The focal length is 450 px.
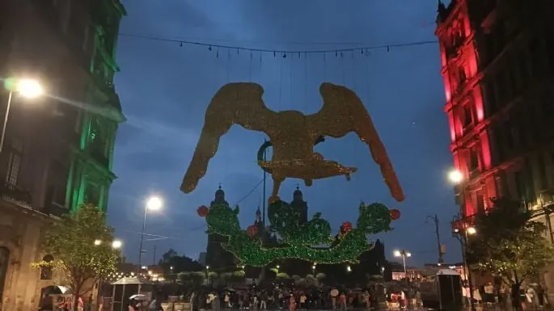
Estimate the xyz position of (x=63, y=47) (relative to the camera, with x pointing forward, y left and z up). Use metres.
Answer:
(27.75, 13.12, 6.66)

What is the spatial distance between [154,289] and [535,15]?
34751mm

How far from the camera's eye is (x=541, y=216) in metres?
29.1

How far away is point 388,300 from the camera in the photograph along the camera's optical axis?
29.8 metres

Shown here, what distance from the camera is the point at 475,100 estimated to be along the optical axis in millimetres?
39938

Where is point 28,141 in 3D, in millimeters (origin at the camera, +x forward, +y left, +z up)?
(24922, 13702, 759)

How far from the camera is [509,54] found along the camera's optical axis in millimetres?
34656

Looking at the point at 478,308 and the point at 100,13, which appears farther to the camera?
the point at 100,13

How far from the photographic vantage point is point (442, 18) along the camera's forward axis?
4753cm

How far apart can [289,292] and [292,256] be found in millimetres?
16276

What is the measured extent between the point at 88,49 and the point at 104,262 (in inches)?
695

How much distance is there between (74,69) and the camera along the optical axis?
29594 millimetres

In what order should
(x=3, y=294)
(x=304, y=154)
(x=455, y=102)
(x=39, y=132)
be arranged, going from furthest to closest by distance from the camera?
(x=455, y=102), (x=39, y=132), (x=3, y=294), (x=304, y=154)

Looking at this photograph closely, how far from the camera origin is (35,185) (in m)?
25.1

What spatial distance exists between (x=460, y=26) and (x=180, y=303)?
123ft

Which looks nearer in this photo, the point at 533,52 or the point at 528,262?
the point at 528,262

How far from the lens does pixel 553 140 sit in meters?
28.7

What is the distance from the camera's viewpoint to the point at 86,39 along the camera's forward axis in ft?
106

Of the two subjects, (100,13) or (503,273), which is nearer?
(503,273)

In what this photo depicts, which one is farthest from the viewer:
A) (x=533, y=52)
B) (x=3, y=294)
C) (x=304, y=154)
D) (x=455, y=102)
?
(x=455, y=102)

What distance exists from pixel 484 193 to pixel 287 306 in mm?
19635

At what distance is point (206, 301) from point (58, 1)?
21.7 m

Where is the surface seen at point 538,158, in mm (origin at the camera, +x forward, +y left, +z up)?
(30688, -17751, -220)
